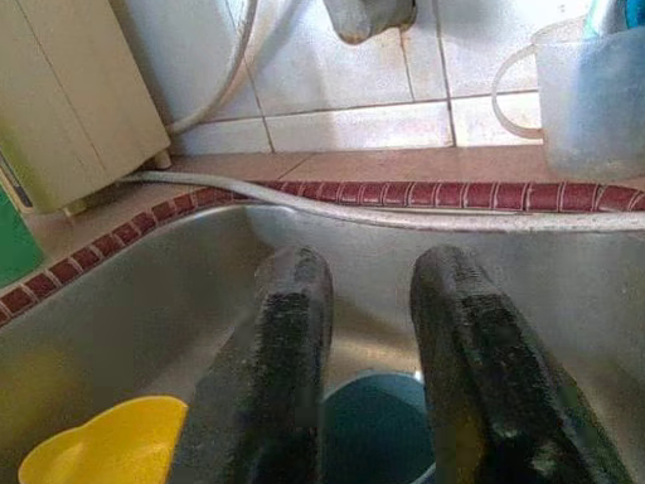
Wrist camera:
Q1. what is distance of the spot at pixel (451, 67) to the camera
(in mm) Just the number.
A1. 358

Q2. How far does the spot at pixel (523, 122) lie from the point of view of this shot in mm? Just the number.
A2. 344

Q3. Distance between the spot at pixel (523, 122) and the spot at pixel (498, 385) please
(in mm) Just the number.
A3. 322

